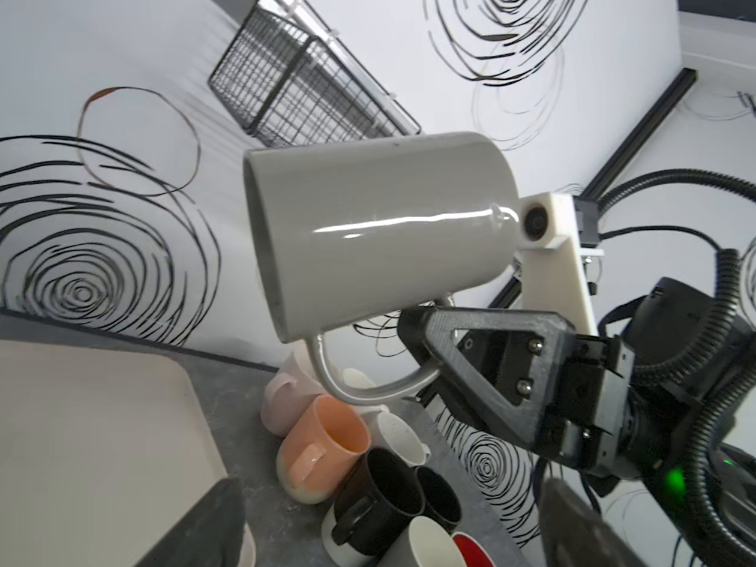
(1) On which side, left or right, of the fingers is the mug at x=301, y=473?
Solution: left
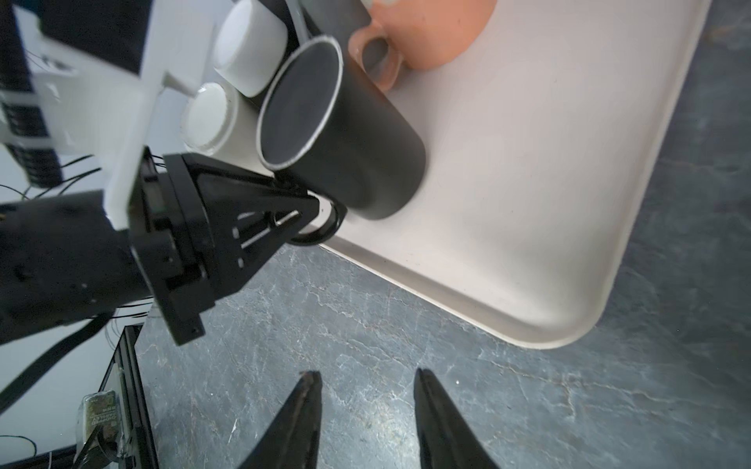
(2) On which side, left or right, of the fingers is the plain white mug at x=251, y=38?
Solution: left
